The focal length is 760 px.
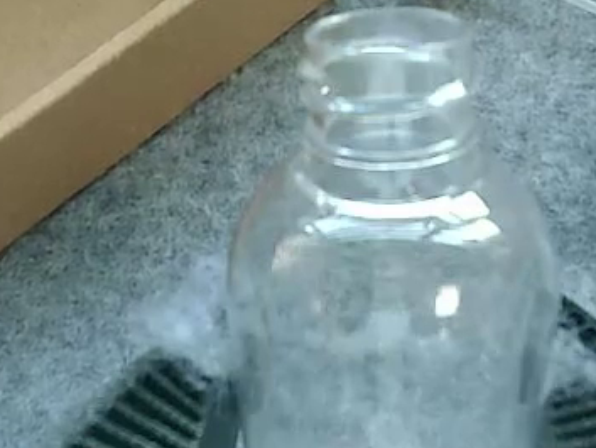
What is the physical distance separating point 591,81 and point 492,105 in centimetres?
2.9

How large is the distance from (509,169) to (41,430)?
0.136 metres

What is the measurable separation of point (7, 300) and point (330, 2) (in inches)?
5.05

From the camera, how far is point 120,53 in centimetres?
18.3

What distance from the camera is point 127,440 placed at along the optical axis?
0.099 metres

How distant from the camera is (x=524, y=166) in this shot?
0.205 meters

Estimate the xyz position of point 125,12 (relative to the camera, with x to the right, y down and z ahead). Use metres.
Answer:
(-0.054, -0.067, 0.240)

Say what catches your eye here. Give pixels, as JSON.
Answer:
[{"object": "uncapped bottle", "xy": [394, 207]}]

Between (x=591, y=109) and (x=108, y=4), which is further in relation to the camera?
(x=108, y=4)

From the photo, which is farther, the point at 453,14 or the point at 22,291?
the point at 453,14

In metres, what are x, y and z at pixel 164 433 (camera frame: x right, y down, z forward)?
(-0.018, 0.028, 0.102)

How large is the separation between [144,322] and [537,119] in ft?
0.393

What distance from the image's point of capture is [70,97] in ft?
0.594

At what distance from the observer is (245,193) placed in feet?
0.689

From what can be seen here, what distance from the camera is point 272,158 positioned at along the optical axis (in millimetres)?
214

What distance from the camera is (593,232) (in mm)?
195

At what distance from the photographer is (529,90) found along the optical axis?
0.705 feet

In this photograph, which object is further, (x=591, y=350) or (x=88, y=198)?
(x=88, y=198)
